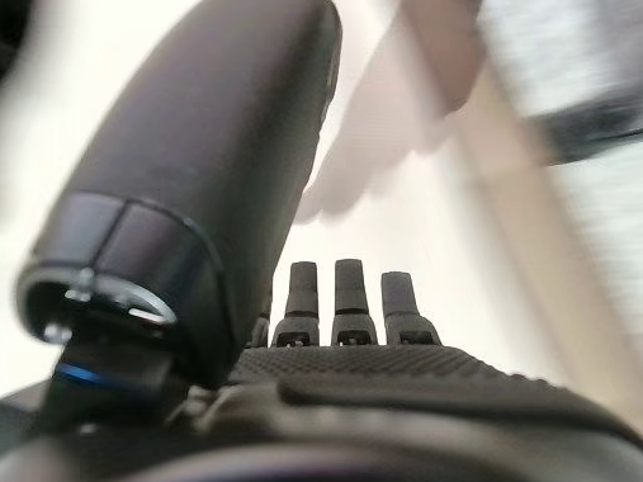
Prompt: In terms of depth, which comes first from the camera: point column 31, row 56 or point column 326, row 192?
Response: Point column 326, row 192 is in front.

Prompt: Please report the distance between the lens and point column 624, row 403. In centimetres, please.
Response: That's 32.7 centimeters.

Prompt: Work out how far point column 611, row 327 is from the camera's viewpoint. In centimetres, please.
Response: 33.8 centimeters.

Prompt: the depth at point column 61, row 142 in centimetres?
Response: Roughly 31.0 centimeters from the viewpoint.

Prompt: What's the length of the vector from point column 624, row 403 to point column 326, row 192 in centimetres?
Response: Roughly 30.4 centimeters.

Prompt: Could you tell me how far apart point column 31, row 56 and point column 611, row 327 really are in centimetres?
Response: Roughly 53.9 centimeters in a straight line.

